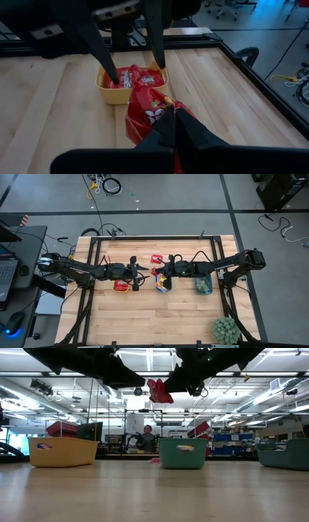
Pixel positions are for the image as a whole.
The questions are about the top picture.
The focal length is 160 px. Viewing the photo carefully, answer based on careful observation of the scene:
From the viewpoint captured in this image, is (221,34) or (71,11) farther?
(221,34)

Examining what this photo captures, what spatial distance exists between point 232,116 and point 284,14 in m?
4.760

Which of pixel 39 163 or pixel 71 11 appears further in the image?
pixel 39 163

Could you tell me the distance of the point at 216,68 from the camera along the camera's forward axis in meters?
0.487

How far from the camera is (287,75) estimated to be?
1.929 metres

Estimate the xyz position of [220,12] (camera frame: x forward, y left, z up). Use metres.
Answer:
(3.376, -1.400, 1.633)

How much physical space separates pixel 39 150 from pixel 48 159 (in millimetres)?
25

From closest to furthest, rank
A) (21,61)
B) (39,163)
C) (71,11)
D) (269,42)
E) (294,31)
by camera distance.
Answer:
1. (71,11)
2. (39,163)
3. (21,61)
4. (269,42)
5. (294,31)

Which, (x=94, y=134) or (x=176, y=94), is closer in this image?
(x=94, y=134)

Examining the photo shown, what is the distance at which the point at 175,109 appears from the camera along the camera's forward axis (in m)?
0.105

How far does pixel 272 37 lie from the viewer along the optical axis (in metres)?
2.735

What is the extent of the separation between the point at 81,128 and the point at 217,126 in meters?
0.280

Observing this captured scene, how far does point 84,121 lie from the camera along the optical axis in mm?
321

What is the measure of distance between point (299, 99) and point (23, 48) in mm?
2204

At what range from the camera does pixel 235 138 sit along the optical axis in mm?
314

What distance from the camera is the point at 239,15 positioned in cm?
348.5

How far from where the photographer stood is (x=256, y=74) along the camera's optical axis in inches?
17.63

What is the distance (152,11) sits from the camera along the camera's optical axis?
5.23 inches

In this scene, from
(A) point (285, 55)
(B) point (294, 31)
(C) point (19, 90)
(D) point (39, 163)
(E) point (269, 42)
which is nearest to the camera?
(D) point (39, 163)

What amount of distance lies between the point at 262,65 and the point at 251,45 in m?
0.561

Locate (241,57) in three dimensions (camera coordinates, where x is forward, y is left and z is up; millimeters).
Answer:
(509, -280, 98)

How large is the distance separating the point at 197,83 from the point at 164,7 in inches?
12.04

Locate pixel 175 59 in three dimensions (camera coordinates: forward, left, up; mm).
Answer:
(511, -63, 93)
